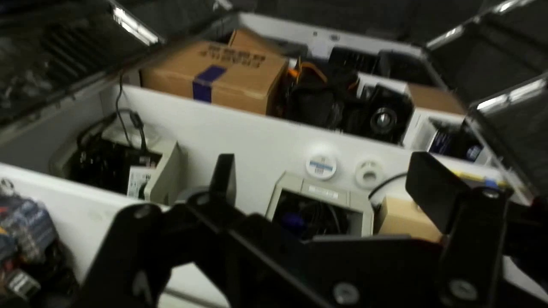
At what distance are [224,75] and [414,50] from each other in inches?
32.63

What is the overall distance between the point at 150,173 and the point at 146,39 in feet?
1.266

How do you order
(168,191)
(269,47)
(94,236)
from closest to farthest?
1. (94,236)
2. (168,191)
3. (269,47)

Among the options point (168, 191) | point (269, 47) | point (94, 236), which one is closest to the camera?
point (94, 236)

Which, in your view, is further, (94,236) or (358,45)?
(358,45)

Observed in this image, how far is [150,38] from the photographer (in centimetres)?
81.8

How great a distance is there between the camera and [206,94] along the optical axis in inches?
30.62

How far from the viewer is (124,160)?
67.3cm

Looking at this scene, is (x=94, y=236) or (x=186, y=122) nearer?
(x=94, y=236)

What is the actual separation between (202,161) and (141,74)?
27.3 cm

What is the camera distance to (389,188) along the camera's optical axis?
0.675 metres

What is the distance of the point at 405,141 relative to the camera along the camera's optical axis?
2.786ft

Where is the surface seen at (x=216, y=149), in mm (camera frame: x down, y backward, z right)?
(-15, -733, -135)

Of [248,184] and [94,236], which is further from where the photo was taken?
[248,184]

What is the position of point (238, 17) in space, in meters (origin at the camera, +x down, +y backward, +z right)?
(-0.571, -1.295, -0.149)

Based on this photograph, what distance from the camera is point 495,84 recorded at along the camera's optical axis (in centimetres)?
83.2

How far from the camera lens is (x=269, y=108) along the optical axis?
2.597 ft

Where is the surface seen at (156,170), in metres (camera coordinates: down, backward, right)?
(0.031, -0.648, -0.243)

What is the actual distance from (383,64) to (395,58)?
0.068 m

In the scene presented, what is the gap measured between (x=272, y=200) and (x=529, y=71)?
72.9 centimetres

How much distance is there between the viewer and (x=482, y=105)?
31.33 inches

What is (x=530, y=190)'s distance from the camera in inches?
22.02

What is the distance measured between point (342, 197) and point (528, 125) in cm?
43.3
